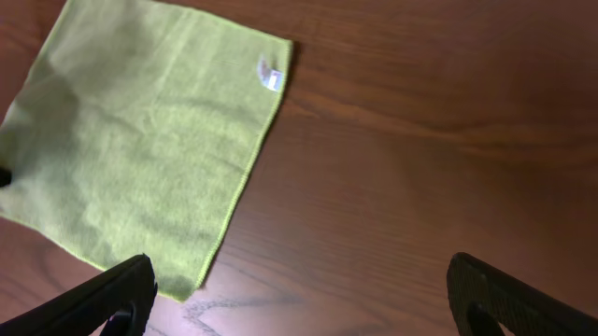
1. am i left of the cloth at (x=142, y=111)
no
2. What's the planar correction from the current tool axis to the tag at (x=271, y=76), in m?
left by 0.029 m, then up by 0.024 m
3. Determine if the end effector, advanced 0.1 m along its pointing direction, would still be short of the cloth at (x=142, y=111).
yes
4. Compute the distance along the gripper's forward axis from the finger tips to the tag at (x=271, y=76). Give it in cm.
27.0 cm
